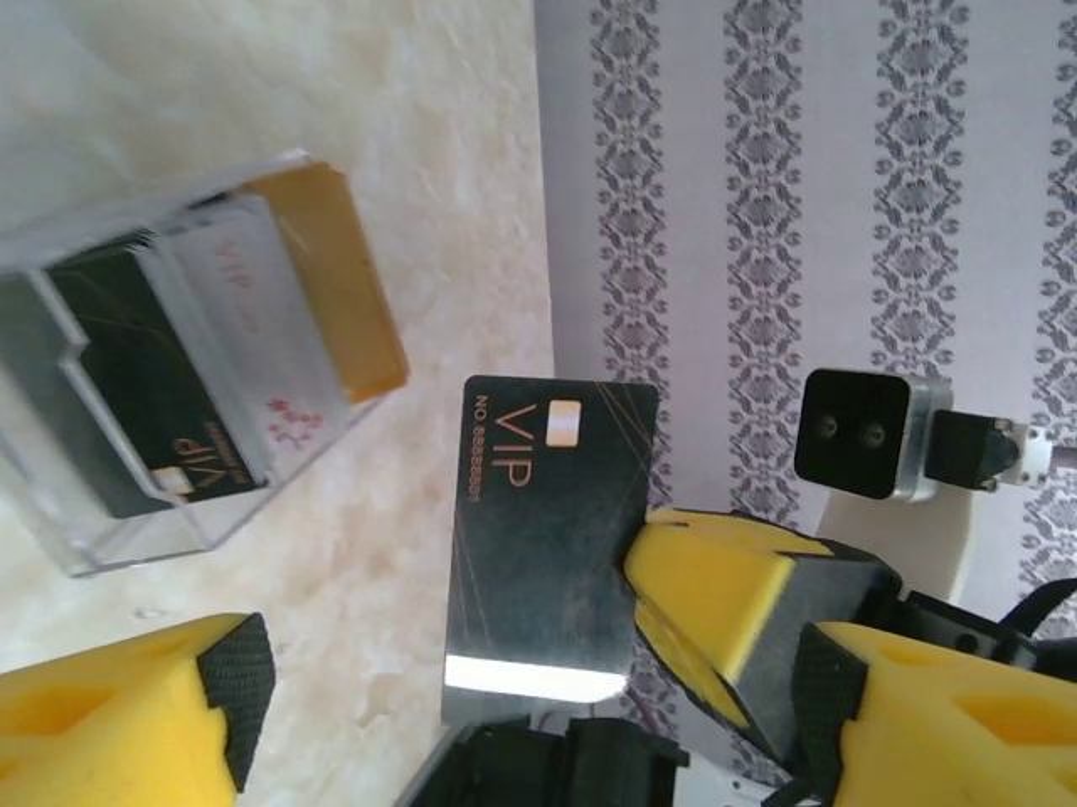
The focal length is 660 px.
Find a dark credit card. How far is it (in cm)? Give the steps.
Location: (556, 453)
Endpoints: (538, 700), (562, 379)
Span in the image = sqrt((562 - 538)^2 + (700 - 379)^2) = 322 px
Actual span ≈ 8.4 cm
Depth = focal length * actual span / span in the image = 660 * 8.4 / 322 = 17.2 cm
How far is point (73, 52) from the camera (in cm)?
21.9
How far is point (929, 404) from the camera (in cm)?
20.4
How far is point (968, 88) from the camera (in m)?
0.58
